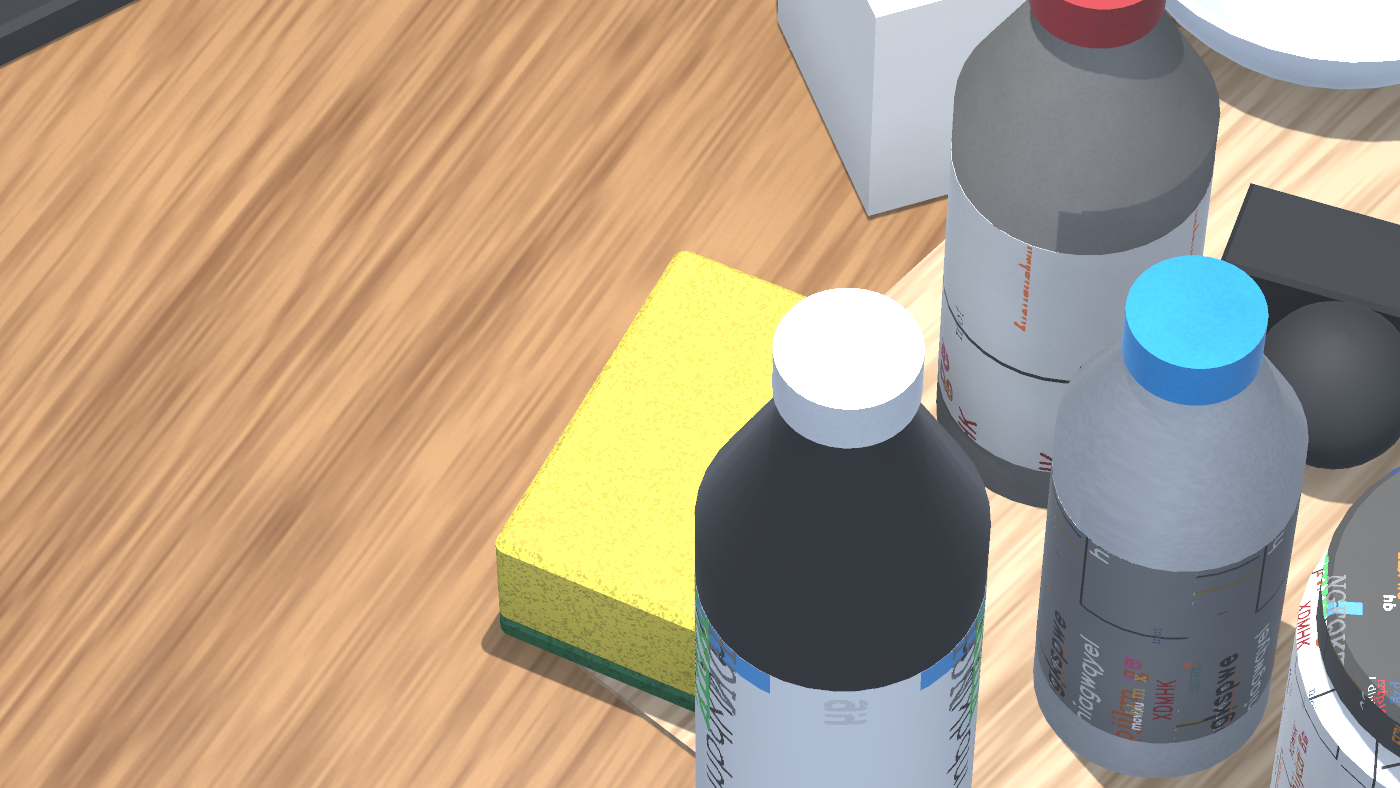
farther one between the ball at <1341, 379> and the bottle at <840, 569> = The ball.
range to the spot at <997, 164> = 1140 millimeters.
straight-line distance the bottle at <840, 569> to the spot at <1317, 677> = 100 millimeters.
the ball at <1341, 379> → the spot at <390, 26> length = 272 millimeters.
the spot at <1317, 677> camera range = 1048 millimeters.
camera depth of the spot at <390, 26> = 1321 millimeters.
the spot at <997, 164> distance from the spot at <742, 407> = 99 millimeters.
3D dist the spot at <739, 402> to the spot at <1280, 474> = 149 millimeters.
